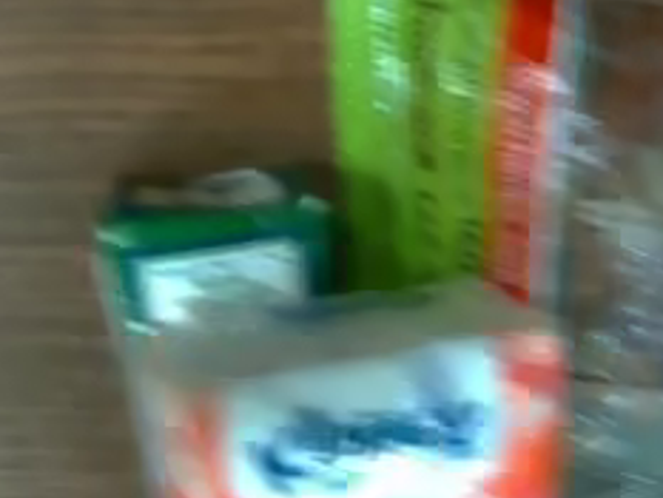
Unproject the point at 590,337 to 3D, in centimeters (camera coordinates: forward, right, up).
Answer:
(13.5, 3.7, -1.3)

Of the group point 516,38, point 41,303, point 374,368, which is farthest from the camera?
point 41,303

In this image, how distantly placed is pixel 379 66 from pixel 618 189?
0.040 metres

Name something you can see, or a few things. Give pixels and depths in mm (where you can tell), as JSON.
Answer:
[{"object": "clear plastic packet", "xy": [442, 89]}, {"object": "small green box", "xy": [211, 243], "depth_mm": 130}]

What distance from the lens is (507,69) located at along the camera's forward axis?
13.4 centimetres

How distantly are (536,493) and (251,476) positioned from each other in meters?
0.038

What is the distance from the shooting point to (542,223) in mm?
133

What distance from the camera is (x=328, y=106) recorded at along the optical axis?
155mm

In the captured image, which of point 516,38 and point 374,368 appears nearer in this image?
point 374,368

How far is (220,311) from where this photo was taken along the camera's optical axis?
5.12 inches

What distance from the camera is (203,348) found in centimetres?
12.0

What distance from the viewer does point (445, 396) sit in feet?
0.378

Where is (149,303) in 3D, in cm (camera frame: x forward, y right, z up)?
(13.0, -2.6, -0.8)

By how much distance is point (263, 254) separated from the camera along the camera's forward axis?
0.131 meters

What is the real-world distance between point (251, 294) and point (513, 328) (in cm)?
3.6

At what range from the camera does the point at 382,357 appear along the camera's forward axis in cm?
11.4

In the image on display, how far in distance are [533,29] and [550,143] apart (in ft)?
0.054

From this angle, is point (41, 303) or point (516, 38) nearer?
point (516, 38)
